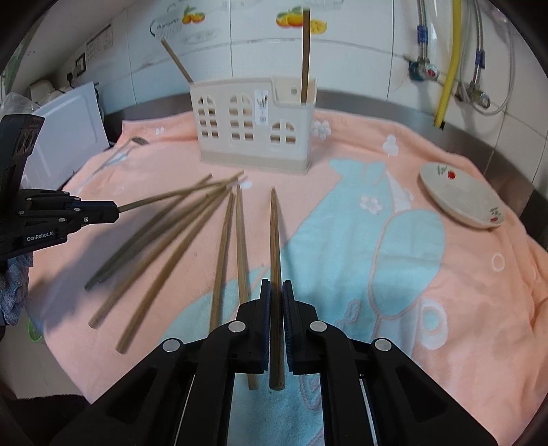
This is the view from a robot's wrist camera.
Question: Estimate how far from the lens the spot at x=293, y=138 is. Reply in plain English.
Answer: The camera sees the spot at x=293, y=138 at a depth of 27.1 centimeters.

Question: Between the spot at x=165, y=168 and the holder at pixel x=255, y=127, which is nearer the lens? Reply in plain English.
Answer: For the holder at pixel x=255, y=127 versus the spot at x=165, y=168, closer to the camera is the holder at pixel x=255, y=127.

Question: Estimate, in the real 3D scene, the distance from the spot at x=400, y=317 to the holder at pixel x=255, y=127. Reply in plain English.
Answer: The spot at x=400, y=317 and the holder at pixel x=255, y=127 are 28.6 centimeters apart.

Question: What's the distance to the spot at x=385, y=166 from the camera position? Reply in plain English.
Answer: The image puts the spot at x=385, y=166 at a depth of 33.9 centimeters.

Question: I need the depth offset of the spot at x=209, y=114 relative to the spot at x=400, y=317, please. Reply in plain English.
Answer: The difference in camera distance, the spot at x=209, y=114 minus the spot at x=400, y=317, is 13.1 centimeters.

